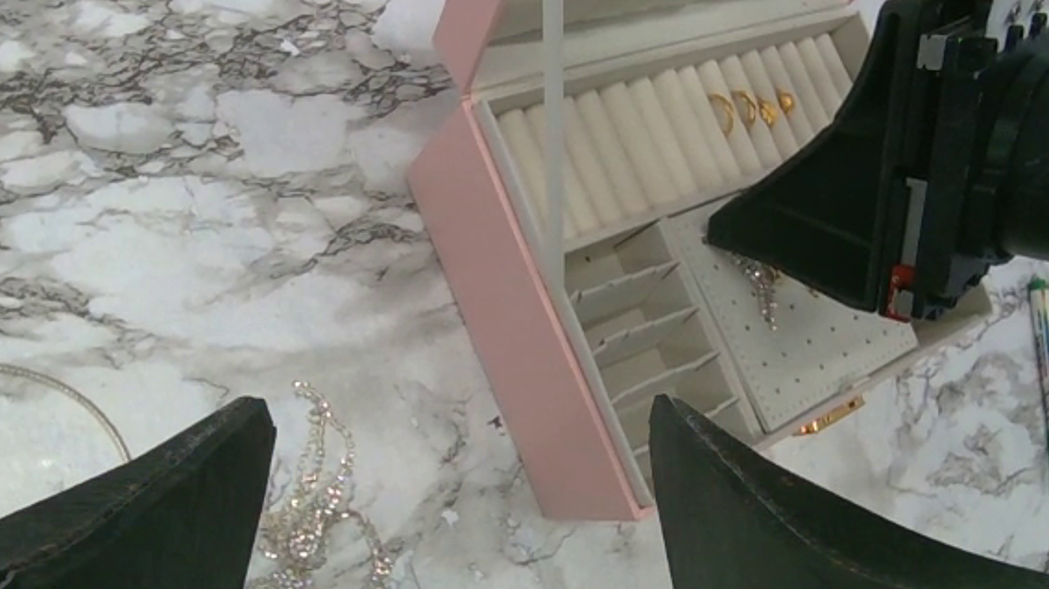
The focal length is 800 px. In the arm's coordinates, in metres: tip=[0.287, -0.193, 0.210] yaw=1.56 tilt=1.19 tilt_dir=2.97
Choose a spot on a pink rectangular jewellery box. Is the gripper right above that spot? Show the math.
Pink rectangular jewellery box: at (649, 78)
Spot straight below the gripper: (290, 487)
Error right in the picture: about 0.132 m
Error up in the picture: about 0.176 m
Picture right, in the arm's axes = (cos(yaw), sin(yaw)) = (cos(1.56), sin(1.56)) = (0.011, 1.000)
Picture up, in the arm's axes = (-sin(yaw), cos(yaw)) = (-1.000, 0.011)
Move = error right * picture right + error up * picture up = 0.132 * (0.011, 1.000) + 0.176 * (-1.000, 0.011) = (-0.175, 0.134) m
New position = tip + move = (0.287, -0.193) + (-0.175, 0.134) = (0.112, -0.059) m
Distance to move = sqrt((-0.175)^2 + 0.134^2) = 0.220 m
Lined up (within 0.02 m)? 0.220 >= 0.02, so no
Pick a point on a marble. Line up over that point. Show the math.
Marble: at (78, 91)
Spot straight below the gripper: (290, 487)
Error right in the picture: about -0.098 m
Error up in the picture: about 0.156 m
Picture right, in the arm's axes = (cos(yaw), sin(yaw)) = (cos(1.56), sin(1.56)) = (0.011, 1.000)
Picture up, in the arm's axes = (-sin(yaw), cos(yaw)) = (-1.000, 0.011)
Move = error right * picture right + error up * picture up = -0.098 * (0.011, 1.000) + 0.156 * (-1.000, 0.011) = (-0.157, -0.096) m
New position = tip + move = (0.287, -0.193) + (-0.157, -0.096) = (0.130, -0.289) m
Distance to move = sqrt((-0.157)^2 + (-0.096)^2) = 0.184 m
Lined up already (within 0.02 m)? 0.184 >= 0.02, so no
